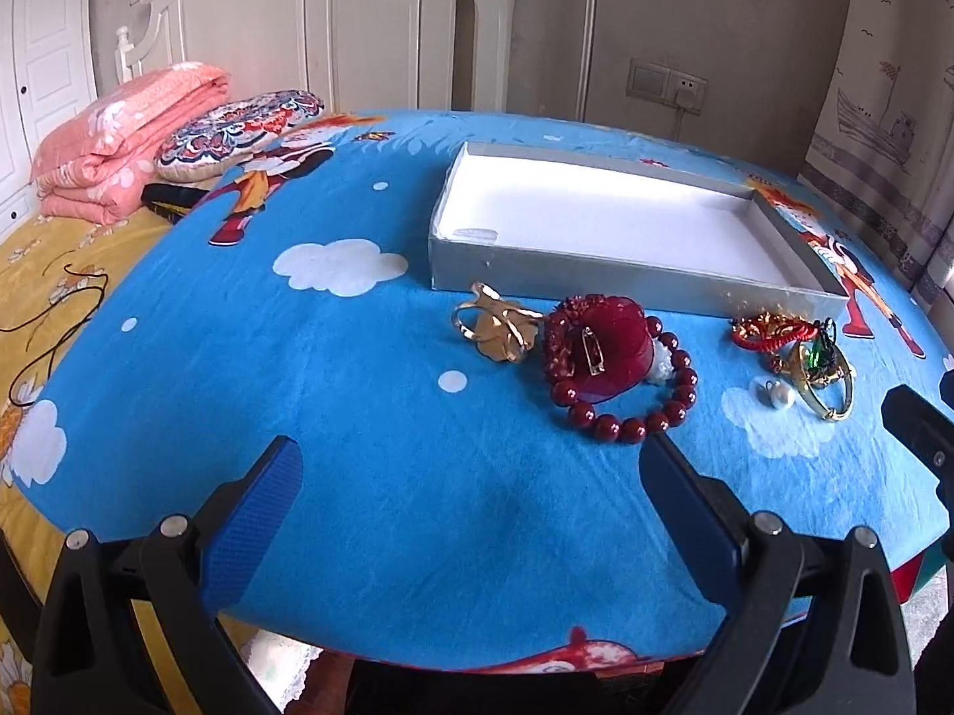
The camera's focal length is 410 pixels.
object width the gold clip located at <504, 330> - 2.7 cm
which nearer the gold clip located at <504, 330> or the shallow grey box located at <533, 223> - the gold clip
